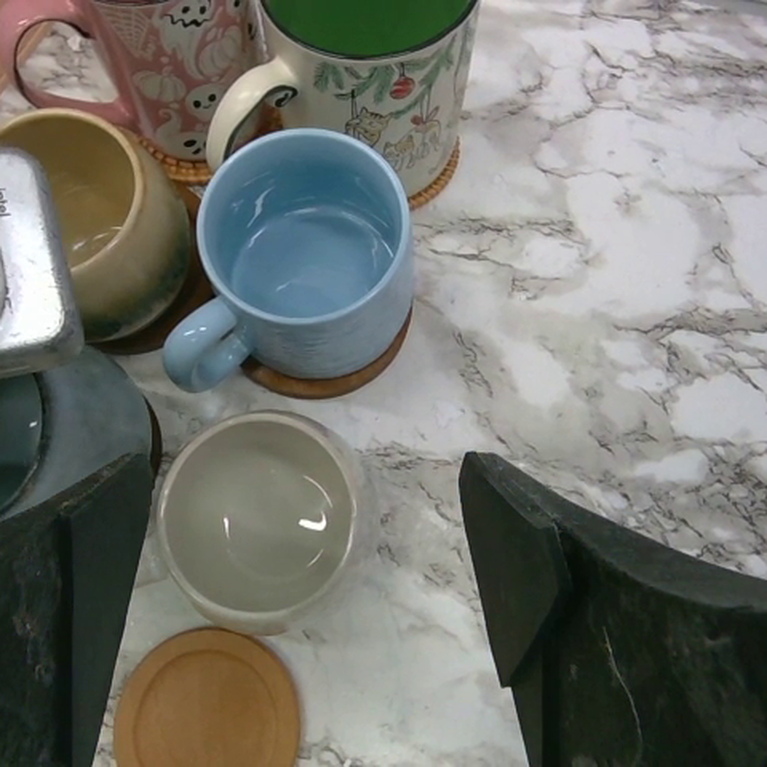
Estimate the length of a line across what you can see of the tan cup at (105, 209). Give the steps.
True size ≈ 10.2 cm
Edges: (58, 108), (156, 317)
Size in pixels = √((156 − 58)² + (317 − 108)²) = 231 px
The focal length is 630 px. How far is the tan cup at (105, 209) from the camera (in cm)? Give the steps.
Distance from the camera = focal length × true size ÷ size in pixels = 630 × 10.2 ÷ 231 = 27.8 cm
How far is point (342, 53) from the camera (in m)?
0.261
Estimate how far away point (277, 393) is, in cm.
34.6
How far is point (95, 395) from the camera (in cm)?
26.0
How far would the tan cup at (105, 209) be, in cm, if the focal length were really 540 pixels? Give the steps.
Distance from the camera = focal length × true size ÷ size in pixels = 540 × 10.2 ÷ 231 = 23.8 cm
